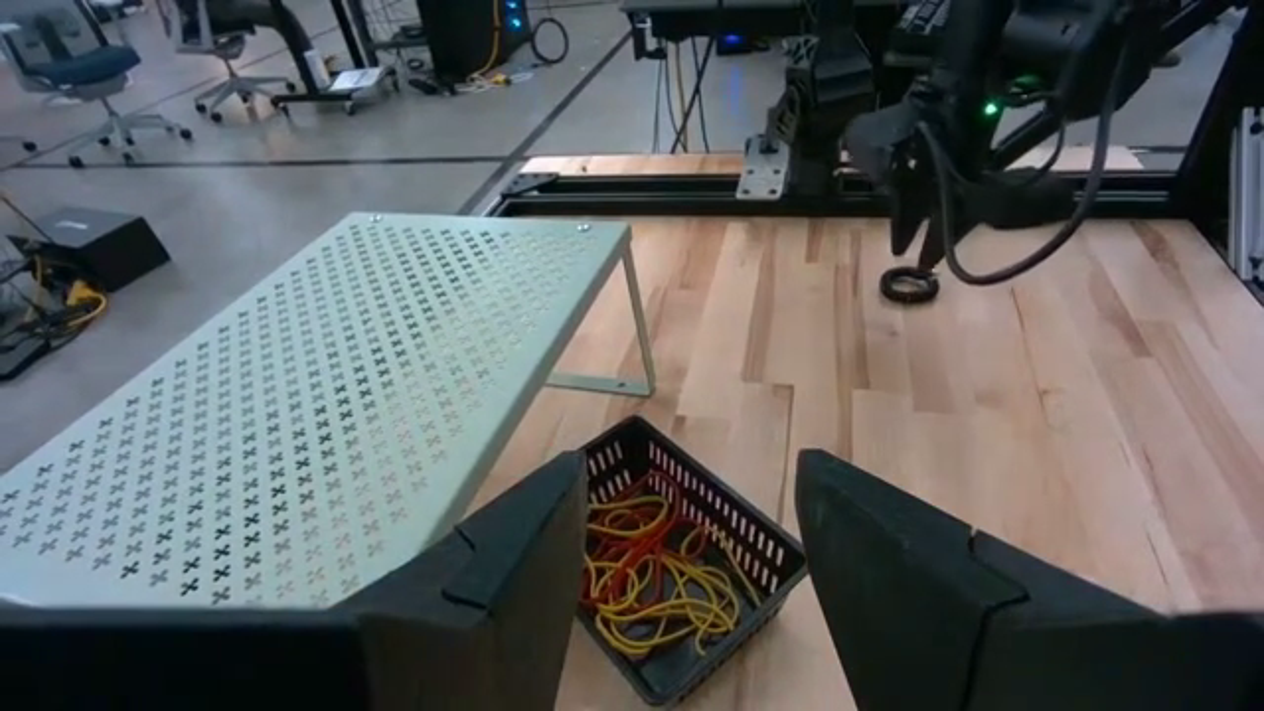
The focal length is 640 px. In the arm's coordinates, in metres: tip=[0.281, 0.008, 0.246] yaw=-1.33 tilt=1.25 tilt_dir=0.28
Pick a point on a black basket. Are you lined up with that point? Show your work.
Black basket: pixel (629, 451)
Going straight down, the gripper lands: below the picture
Gap right in the picture ≈ -0.045 m
Gap up in the picture ≈ 0.224 m
Picture right, in the arm's axes = (cos(yaw), sin(yaw)) = (cos(-1.33), sin(-1.33)) = (0.238, -0.971)
Picture up, in the arm's axes = (-sin(yaw), cos(yaw)) = (0.971, 0.238)
Move = gap right · picture right + gap up · picture up = -0.045 · (0.238, -0.971) + 0.224 · (0.971, 0.238) = (0.207, 0.097) m
Goal = tip + move = (0.281, 0.008) + (0.207, 0.097) = (0.488, 0.105) m
Distance to move = √(0.207² + 0.097²) = 0.229 m
Lined up (within 0.02 m)? 0.229 ≥ 0.02, so no
